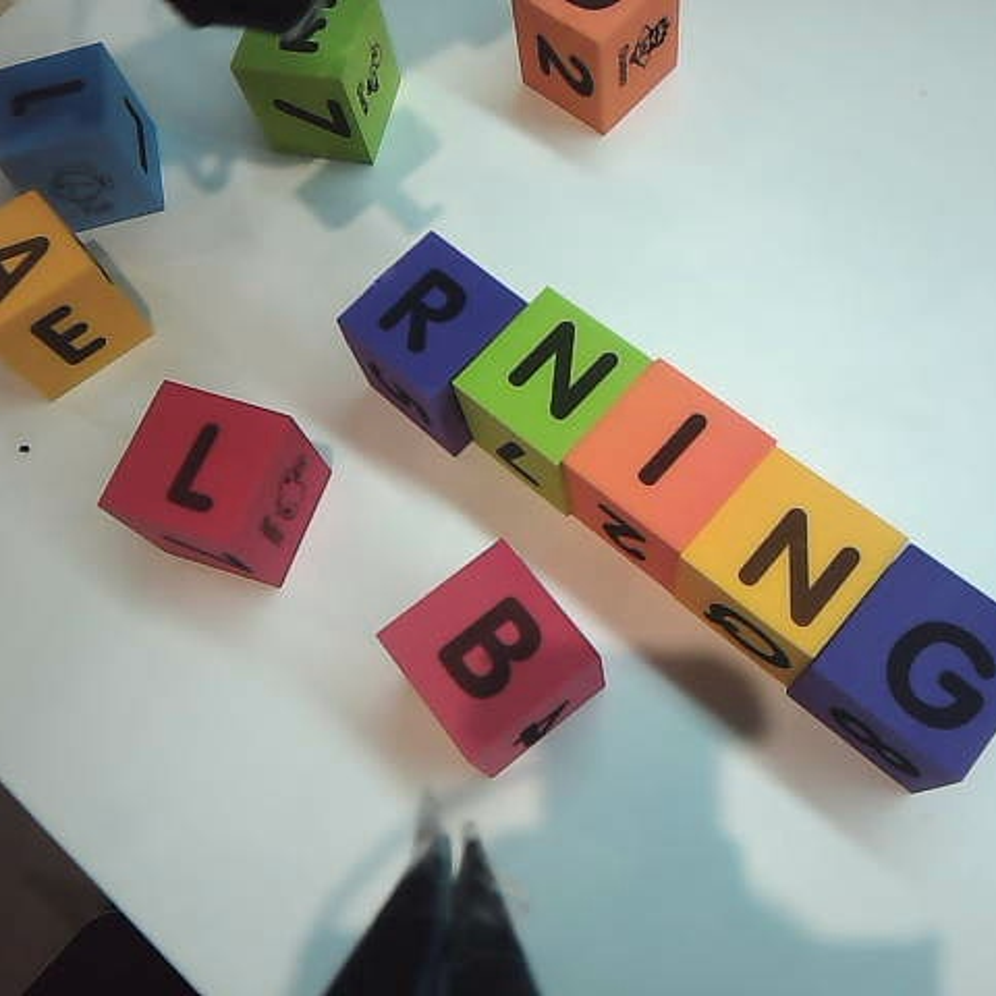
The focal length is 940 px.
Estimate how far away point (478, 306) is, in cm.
33.7
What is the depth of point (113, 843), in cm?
32.8
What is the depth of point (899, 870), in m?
0.305
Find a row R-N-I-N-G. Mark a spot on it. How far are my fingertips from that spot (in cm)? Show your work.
Where the fingertips would meet: at (453, 862), depth ≈ 9.6 cm
Row R-N-I-N-G: at (696, 509), depth ≈ 30.2 cm
Ahead = object depth - fingertip depth = 30.2 - 9.6 = 20.6 cm
Right of the fingertips ≈ 5.9 cm
Down from the fingertips ≈ -3.2 cm
Distance = sqrt(ahead^2 + right^2 + down^2) = sqrt(20.6^2 + 5.9^2 + (-3.2)^2) = 21.7 cm
